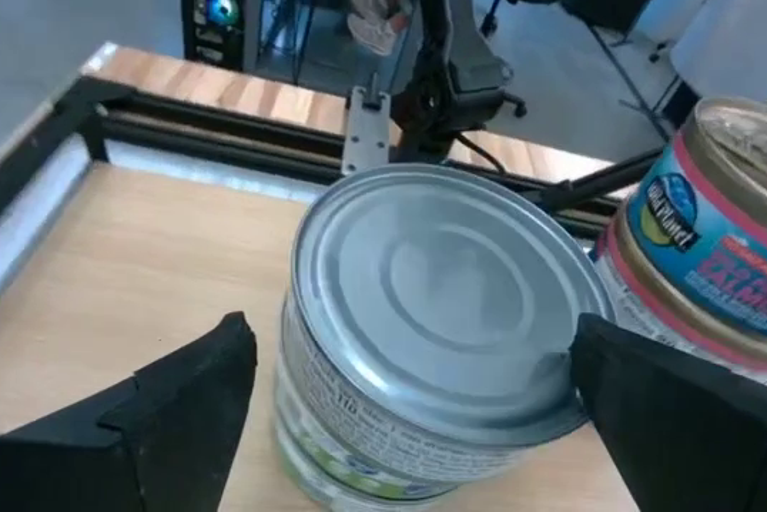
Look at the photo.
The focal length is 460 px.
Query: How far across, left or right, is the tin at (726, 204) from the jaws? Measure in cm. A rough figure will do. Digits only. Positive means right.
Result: 10
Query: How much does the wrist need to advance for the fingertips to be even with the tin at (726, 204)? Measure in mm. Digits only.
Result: 39
